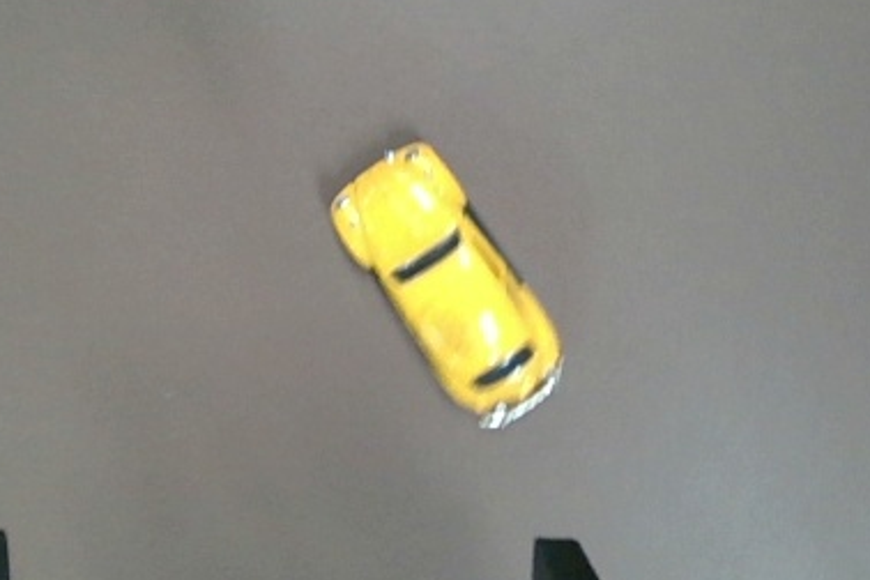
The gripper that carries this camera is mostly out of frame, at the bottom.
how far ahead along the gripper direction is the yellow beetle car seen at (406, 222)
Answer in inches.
It's 6.1 in.
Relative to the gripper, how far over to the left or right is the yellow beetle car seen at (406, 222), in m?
From here, 0.037 m right.
